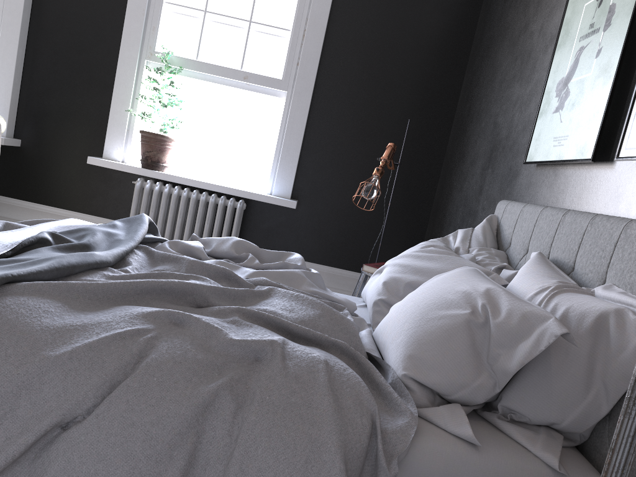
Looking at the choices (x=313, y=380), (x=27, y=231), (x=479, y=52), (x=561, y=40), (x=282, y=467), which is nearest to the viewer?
(x=282, y=467)

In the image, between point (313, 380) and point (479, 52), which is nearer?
point (313, 380)

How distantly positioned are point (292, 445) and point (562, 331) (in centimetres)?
78

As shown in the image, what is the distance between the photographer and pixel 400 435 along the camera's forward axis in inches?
59.0

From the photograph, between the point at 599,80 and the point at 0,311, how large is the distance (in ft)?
8.17

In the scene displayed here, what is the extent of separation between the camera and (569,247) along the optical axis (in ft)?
6.98

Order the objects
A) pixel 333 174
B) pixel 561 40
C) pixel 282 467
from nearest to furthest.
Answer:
pixel 282 467 < pixel 561 40 < pixel 333 174

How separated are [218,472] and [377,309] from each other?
49.2 inches

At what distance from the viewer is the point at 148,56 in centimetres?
518

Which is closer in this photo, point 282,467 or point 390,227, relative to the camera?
point 282,467

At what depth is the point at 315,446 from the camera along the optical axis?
4.56 ft

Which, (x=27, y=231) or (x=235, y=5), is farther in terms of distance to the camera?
(x=235, y=5)

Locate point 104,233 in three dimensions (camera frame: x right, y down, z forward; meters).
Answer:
(-0.96, -0.07, 2.46)

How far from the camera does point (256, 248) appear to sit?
2717 millimetres

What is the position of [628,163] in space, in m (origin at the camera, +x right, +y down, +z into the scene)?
(1.22, -0.34, 2.16)

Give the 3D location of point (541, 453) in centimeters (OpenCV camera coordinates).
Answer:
(63, 57, 154)

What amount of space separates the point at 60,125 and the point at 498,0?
4196mm

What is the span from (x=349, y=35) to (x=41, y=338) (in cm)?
452

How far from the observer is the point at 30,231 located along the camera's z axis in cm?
244

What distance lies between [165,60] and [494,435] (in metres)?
4.45

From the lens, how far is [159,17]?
16.8ft

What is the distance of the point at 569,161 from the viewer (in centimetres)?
255

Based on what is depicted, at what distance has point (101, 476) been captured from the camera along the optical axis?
52.4 inches
